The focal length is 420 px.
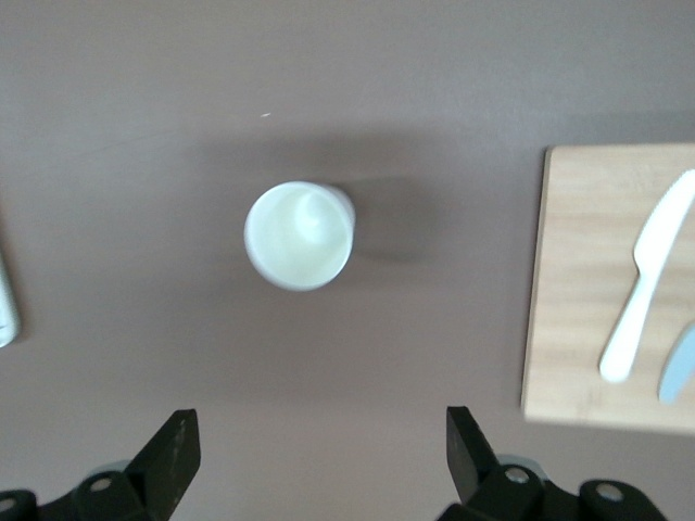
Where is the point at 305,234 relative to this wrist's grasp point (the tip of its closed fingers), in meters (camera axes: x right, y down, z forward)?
(-0.027, -0.083, 0.195)

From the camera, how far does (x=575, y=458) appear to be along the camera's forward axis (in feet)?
1.294

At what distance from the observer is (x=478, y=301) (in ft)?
1.212

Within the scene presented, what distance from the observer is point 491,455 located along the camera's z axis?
4.56 inches

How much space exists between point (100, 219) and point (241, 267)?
0.495 ft

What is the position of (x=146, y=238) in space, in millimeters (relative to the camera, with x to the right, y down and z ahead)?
(-199, -23, 408)

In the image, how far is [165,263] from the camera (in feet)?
1.351

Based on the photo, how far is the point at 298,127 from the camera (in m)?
0.355

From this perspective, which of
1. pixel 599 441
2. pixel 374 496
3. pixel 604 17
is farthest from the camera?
pixel 374 496

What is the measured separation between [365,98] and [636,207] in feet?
0.742

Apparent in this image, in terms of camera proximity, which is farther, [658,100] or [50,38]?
[50,38]

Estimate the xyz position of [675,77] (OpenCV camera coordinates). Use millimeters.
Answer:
(235, -133, 300)

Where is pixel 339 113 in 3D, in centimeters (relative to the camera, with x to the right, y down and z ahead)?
(-0.9, -12.3, 34.6)

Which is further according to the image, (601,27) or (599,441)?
(599,441)

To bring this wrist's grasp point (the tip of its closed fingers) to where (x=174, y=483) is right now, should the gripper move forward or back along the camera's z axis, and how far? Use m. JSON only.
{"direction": "back", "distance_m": 0.036}

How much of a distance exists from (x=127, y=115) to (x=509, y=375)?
16.53 inches

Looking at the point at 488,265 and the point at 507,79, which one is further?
the point at 488,265

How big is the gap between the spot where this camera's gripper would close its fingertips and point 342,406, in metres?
0.272

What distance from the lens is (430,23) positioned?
317 millimetres

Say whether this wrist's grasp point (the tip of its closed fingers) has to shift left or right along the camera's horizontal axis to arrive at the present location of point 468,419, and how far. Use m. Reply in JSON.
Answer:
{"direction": "right", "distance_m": 0.049}

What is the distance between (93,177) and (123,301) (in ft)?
0.415

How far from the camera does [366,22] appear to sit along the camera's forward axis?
32.4 centimetres

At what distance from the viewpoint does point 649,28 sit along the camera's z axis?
0.295 m

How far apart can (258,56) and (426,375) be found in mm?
317

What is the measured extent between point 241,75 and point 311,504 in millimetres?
444

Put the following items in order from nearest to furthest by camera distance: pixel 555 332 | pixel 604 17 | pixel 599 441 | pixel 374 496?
1. pixel 604 17
2. pixel 555 332
3. pixel 599 441
4. pixel 374 496

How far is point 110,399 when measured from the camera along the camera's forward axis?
472mm
